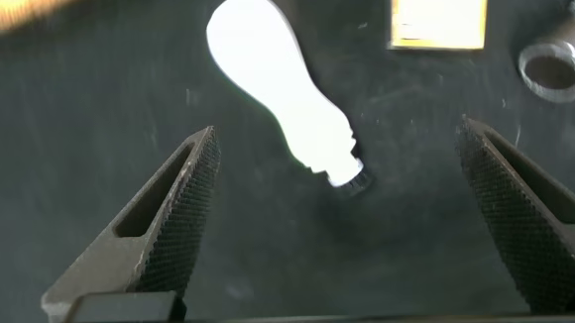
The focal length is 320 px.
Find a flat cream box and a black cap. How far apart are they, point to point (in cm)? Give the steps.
Flat cream box: at (439, 6), depth ≈ 21.3 cm
Black cap: at (354, 183), depth ≈ 23.2 cm
Offset across the image ≈ 13.2 cm
Depth offset = 23.2 − 21.3 = 1.9 cm
Total distance = √(offset across the image² + depth offset²) = √(13.2² + 1.9²) = 13.3 cm
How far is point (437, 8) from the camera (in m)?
0.213
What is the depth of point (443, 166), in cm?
23.8
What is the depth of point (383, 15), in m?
0.231
